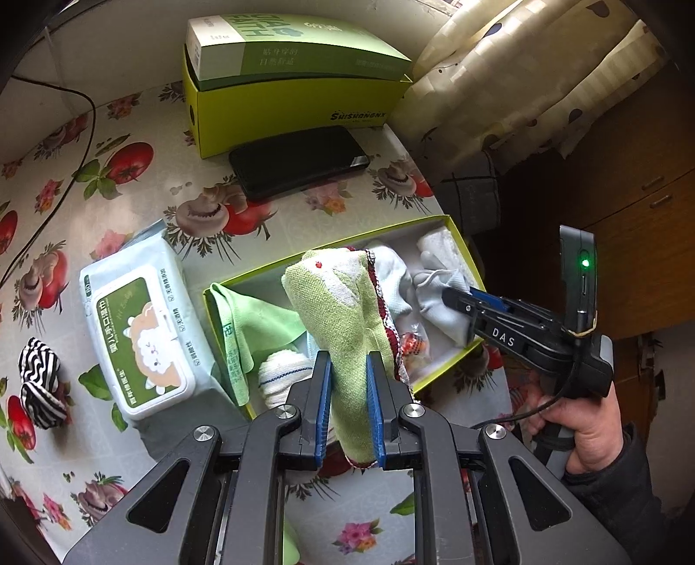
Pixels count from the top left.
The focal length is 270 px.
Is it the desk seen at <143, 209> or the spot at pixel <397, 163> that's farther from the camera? The spot at pixel <397, 163>, I'd say.
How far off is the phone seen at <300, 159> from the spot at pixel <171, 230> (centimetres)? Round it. It's about 16 centimeters.
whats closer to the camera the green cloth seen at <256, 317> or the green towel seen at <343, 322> The green towel is closer.
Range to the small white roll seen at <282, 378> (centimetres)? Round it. 19 centimeters.
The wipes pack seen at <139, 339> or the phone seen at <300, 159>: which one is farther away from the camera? That would be the phone.
